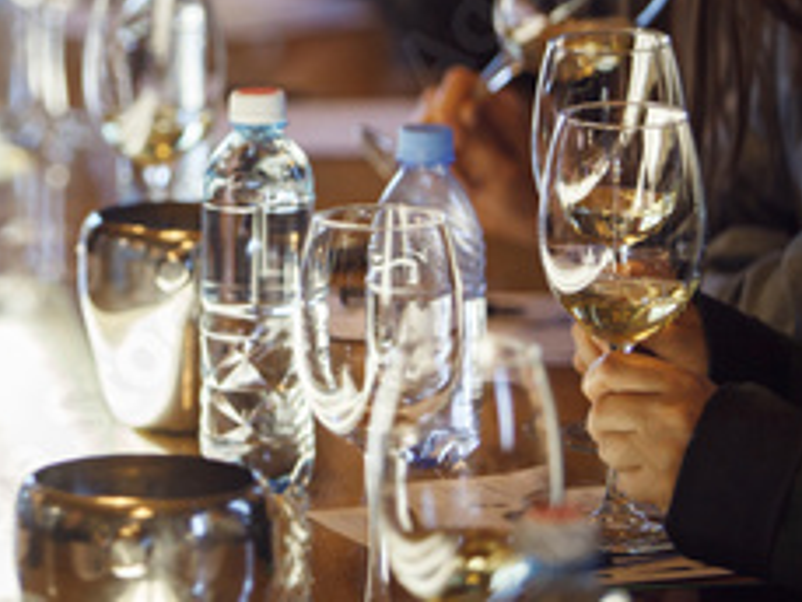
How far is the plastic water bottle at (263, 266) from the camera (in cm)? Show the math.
Endpoints: (258, 87), (258, 475)
Physical span ≈ 20.1 cm
Span in pixels = 475 − 87 = 388 px
Focal length ≈ 3650 px
Depth = focal length × physical span / span in pixels = 3650 × 20.1 / 388 = 189.1 cm
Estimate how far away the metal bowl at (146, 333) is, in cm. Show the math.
Endpoints: (142, 201), (139, 432)
Physical span ≈ 12.1 cm
Span in pixels = √((142 − 139)² + (432 − 201)²) = 231 px
Depth = focal length × physical span / span in pixels = 3650 × 12.1 / 231 = 191.2 cm
